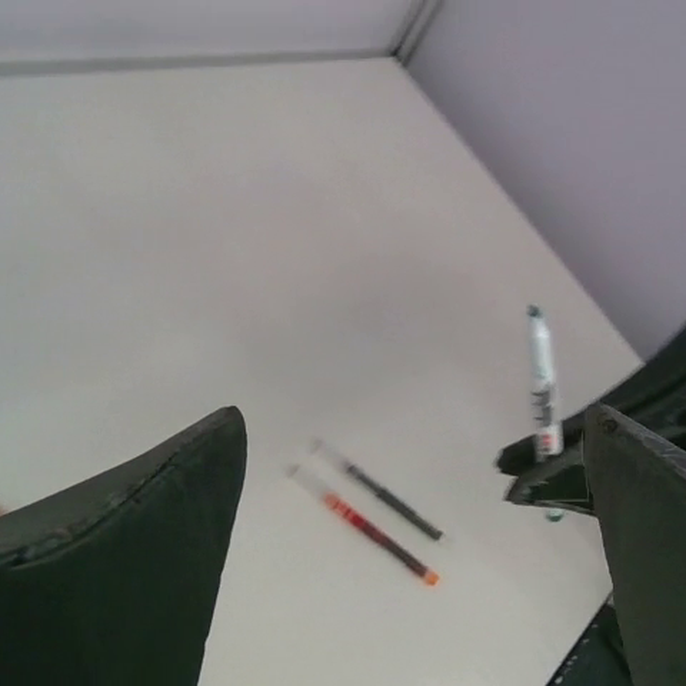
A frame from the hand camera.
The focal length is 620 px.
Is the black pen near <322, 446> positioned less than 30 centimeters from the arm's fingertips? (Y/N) N
